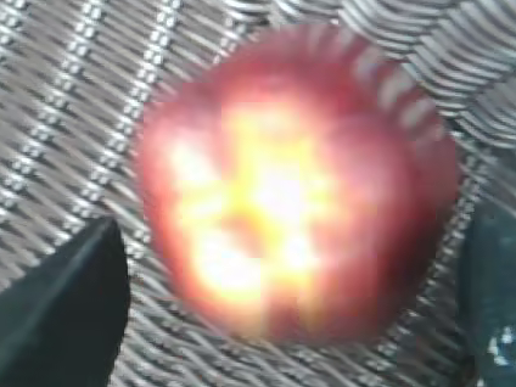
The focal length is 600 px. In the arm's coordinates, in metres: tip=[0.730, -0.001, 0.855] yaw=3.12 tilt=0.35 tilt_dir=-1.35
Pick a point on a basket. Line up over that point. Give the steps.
Basket: pixel (44, 50)
Going straight down, the gripper lands at: (296, 263)
Error right in the picture: about -0.083 m
Error up in the picture: about 0.046 m
Picture right, in the arm's axes = (cos(yaw), sin(yaw)) = (cos(3.12), sin(3.12)) = (-1.000, 0.022)
Picture up, in the arm's axes = (-sin(yaw), cos(yaw)) = (-0.022, -1.000)
Move = error right * picture right + error up * picture up = -0.083 * (-1.000, 0.022) + 0.046 * (-0.022, -1.000) = (0.082, -0.048) m
New position = tip + move = (0.730, -0.001) + (0.082, -0.048) = (0.812, -0.049) m
Length of the move = sqrt(0.082^2 + (-0.048)^2) = 0.095 m
Already lined up (within 0.02 m)? 0.095 >= 0.02, so no
